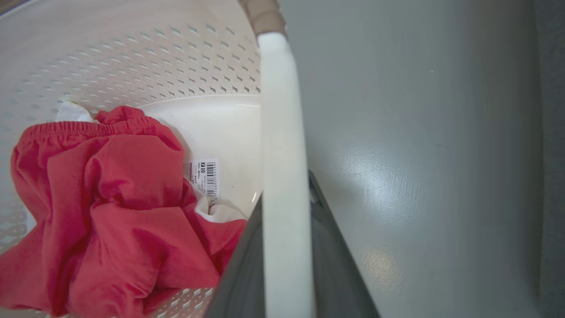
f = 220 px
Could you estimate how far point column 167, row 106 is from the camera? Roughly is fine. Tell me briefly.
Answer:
It's roughly 22 cm from the lens.
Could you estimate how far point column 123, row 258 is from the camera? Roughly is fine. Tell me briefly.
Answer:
It's roughly 14 cm from the lens.
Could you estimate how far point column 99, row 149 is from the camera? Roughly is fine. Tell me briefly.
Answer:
It's roughly 16 cm from the lens.
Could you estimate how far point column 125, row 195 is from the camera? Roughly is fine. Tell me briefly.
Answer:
It's roughly 16 cm from the lens.
